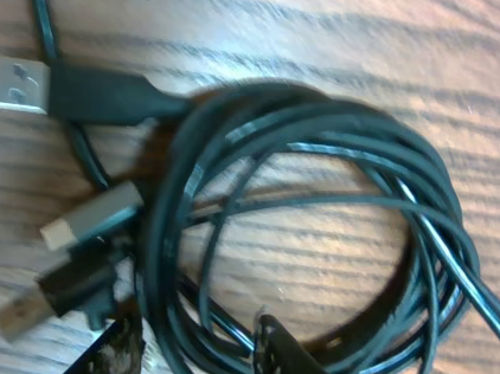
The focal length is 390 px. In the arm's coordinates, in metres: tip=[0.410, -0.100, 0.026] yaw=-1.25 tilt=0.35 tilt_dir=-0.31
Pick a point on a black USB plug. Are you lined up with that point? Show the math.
Black USB plug: at (79, 94)
Where the gripper would land: (184, 294)
Offset right in the picture ≈ -0.028 m
Offset up in the picture ≈ 0.058 m
Picture right, in the arm's axes = (cos(yaw), sin(yaw)) = (cos(-1.25), sin(-1.25)) = (0.315, -0.949)
Picture up, in the arm's axes = (-sin(yaw), cos(yaw)) = (0.949, 0.315)
Move = offset right × picture right + offset up × picture up = -0.028 × (0.315, -0.949) + 0.058 × (0.949, 0.315) = (0.046, 0.045) m
Target = tip + move = (0.410, -0.100) + (0.046, 0.045) = (0.456, -0.055) m
Length of the move = √(0.046² + 0.045²) = 0.064 m
Lined up (within 0.02 m)? 0.064 ≥ 0.02, so no
